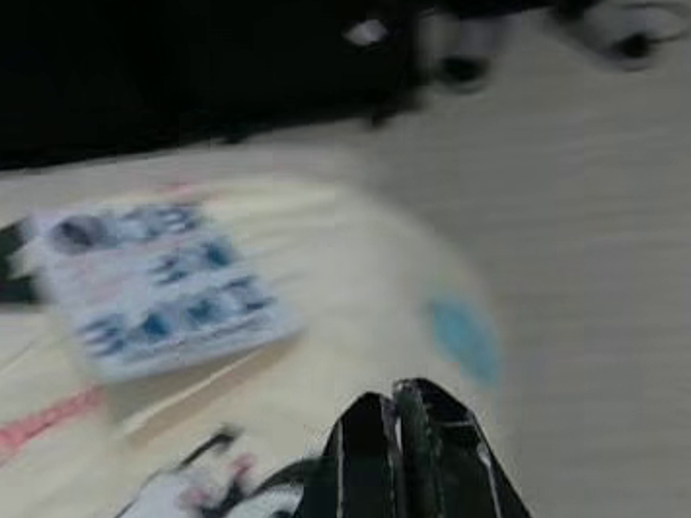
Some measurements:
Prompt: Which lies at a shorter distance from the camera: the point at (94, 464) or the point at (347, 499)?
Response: The point at (347, 499).

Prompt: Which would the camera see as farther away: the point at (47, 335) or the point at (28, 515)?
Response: The point at (47, 335).

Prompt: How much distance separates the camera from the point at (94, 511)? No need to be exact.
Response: Approx. 48 centimeters.

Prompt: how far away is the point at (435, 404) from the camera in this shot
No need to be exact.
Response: Approx. 10 centimeters.

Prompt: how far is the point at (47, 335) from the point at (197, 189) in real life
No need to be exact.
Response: Approx. 19 centimeters.

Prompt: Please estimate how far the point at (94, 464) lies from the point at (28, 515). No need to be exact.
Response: Approx. 5 centimeters.

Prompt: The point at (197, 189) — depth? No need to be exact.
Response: Approx. 72 centimeters.

